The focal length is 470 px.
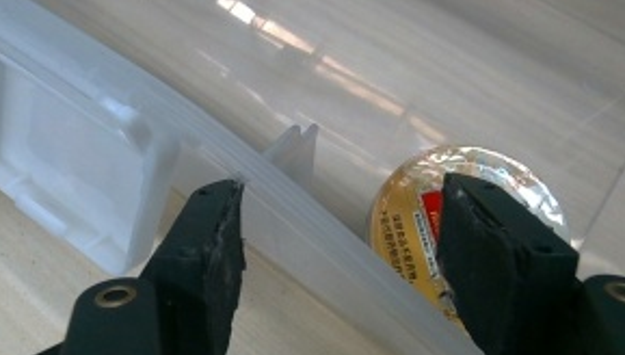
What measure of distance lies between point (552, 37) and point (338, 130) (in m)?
0.113

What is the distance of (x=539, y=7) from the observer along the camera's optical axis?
0.760 ft

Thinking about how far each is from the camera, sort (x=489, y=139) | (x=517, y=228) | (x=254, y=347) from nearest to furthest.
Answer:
(x=517, y=228) < (x=254, y=347) < (x=489, y=139)

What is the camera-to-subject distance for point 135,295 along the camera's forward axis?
0.068 metres

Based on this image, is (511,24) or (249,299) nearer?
(249,299)

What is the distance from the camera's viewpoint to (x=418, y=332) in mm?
179

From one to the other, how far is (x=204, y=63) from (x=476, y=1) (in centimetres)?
13.6

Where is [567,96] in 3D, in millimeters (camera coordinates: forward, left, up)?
(216, -115, 37)

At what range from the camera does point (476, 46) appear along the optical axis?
22.5 centimetres

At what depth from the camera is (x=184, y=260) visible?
7.1cm

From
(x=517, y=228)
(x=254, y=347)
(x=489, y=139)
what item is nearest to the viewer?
(x=517, y=228)

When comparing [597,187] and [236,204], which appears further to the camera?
[597,187]

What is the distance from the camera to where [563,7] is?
0.760ft

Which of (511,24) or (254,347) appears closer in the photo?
(254,347)

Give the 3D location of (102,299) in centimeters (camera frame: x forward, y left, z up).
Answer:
(6.7, 3.1, -1.8)

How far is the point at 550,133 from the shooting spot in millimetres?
210

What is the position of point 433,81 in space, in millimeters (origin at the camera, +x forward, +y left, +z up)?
(219, -56, 44)

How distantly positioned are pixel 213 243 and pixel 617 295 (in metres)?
0.062

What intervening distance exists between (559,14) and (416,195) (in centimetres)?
13.4

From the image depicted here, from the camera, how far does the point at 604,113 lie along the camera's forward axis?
0.697ft

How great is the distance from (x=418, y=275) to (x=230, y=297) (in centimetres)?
9.0

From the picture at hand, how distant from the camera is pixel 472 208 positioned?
0.299 ft

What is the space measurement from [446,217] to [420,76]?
0.130 m
